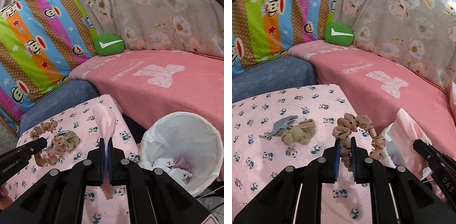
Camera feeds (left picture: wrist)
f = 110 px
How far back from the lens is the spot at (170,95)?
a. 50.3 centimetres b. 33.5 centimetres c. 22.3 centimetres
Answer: b
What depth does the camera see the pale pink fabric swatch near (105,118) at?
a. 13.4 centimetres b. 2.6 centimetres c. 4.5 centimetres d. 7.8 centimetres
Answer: a
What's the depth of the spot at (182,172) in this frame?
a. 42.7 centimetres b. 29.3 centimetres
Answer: b
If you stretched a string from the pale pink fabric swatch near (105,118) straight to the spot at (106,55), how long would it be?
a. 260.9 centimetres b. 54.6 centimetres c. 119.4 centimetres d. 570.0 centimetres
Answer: c
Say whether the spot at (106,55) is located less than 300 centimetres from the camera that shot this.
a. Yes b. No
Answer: a
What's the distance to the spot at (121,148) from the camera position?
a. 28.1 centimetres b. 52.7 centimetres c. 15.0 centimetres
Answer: a
